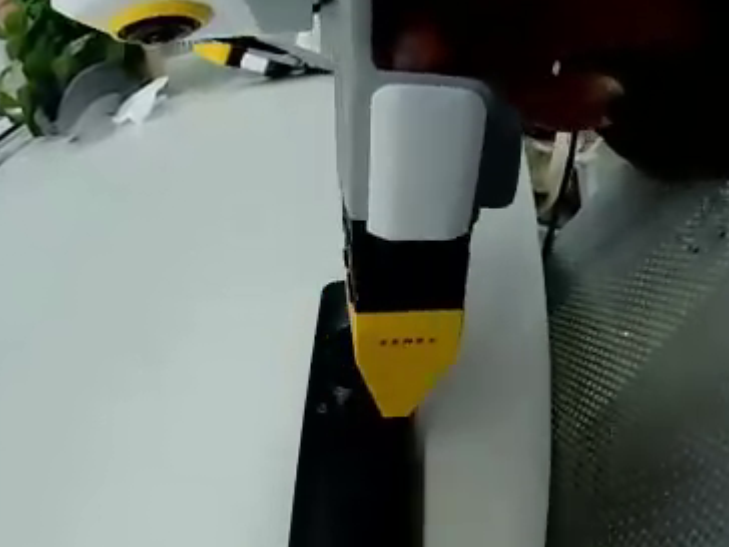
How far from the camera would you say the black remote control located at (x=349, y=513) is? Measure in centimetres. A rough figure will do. About 11 centimetres.
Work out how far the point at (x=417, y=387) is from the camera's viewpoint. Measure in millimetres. It's about 111 millimetres away.
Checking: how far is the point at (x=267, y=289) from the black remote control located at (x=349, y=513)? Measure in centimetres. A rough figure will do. They're about 11 centimetres apart.
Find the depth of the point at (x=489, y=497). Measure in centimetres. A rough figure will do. Depth: 12 centimetres.
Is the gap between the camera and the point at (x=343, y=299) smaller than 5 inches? nope
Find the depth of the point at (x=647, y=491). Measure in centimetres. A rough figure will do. 9 centimetres, roughly.
